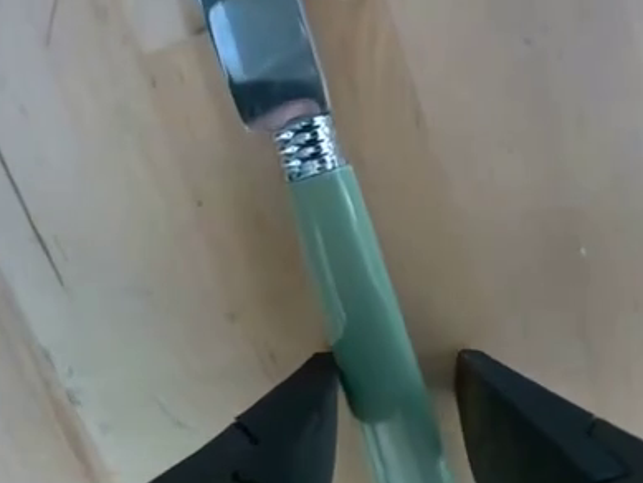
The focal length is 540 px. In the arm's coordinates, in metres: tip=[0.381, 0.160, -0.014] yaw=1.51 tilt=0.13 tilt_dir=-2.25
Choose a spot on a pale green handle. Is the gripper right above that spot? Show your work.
Pale green handle: pixel (385, 391)
Going straight down, the gripper lands at: (410, 381)
Gap right in the picture ≈ -0.004 m
Gap up in the picture ≈ 0.005 m
Picture right, in the arm's axes = (cos(yaw), sin(yaw)) = (cos(1.51), sin(1.51)) = (0.061, 0.998)
Picture up, in the arm's axes = (-sin(yaw), cos(yaw)) = (-0.998, 0.061)
Move = gap right * picture right + gap up * picture up = -0.004 * (0.061, 0.998) + 0.005 * (-0.998, 0.061) = (-0.005, -0.004) m
Goal = tip + move = (0.381, 0.160) + (-0.005, -0.004) = (0.376, 0.156) m
Length of the move = sqrt((-0.005)^2 + (-0.004)^2) = 0.006 m
Lined up (within 0.02 m)? 0.006 < 0.02, so yes
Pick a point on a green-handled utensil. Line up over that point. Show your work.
Green-handled utensil: pixel (257, 22)
Going straight down, the gripper lands at: (410, 381)
Gap right in the picture ≈ -0.027 m
Gap up in the picture ≈ 0.064 m
Picture right, in the arm's axes = (cos(yaw), sin(yaw)) = (cos(1.51), sin(1.51)) = (0.061, 0.998)
Picture up, in the arm's axes = (-sin(yaw), cos(yaw)) = (-0.998, 0.061)
Move = gap right * picture right + gap up * picture up = -0.027 * (0.061, 0.998) + 0.064 * (-0.998, 0.061) = (-0.066, -0.023) m
Goal = tip + move = (0.381, 0.160) + (-0.066, -0.023) = (0.315, 0.137) m
Length of the move = sqrt((-0.066)^2 + (-0.023)^2) = 0.070 m
Lined up to begin with (within 0.02 m)? 0.070 >= 0.02, so no
